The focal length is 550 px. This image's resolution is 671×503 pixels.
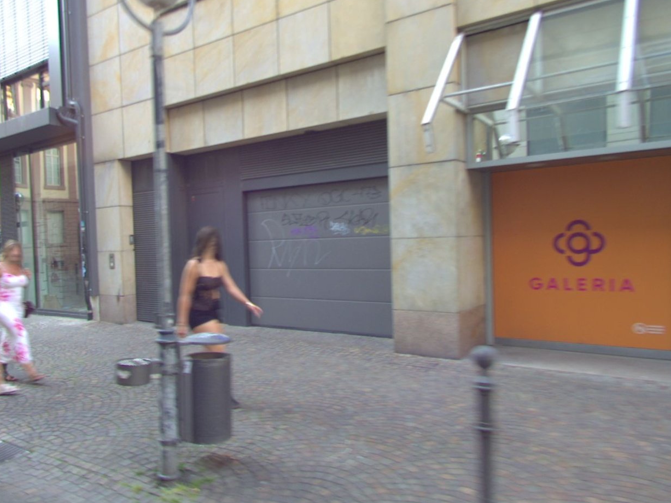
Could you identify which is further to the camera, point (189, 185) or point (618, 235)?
point (189, 185)

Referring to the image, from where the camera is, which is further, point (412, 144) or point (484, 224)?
point (484, 224)

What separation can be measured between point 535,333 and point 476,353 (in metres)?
0.79

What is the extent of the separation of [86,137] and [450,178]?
7286 mm

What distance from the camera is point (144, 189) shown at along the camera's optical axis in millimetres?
10034

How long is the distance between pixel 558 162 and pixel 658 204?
114cm

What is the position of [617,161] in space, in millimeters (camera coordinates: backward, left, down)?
(-6877, -3244, -1025)

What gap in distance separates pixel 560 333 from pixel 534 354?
399 mm

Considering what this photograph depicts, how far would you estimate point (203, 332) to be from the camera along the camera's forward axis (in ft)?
16.4

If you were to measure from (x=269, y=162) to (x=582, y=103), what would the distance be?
4.59 meters

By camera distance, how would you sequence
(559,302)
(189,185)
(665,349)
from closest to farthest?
(665,349)
(559,302)
(189,185)

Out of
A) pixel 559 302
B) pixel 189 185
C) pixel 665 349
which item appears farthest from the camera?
pixel 189 185

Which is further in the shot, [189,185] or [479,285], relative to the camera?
[189,185]

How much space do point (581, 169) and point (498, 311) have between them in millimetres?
1970

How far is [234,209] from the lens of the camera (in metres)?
9.35

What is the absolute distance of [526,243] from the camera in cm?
738

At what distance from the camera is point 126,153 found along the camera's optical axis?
32.0 ft

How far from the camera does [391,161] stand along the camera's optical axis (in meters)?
7.08

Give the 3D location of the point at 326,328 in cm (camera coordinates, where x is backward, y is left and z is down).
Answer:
(-860, 16, 117)

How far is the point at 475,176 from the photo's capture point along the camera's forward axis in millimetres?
7242

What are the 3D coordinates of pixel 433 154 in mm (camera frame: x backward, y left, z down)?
(-6815, -1152, -1136)

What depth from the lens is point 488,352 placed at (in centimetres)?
730

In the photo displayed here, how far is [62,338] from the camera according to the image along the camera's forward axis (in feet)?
29.2
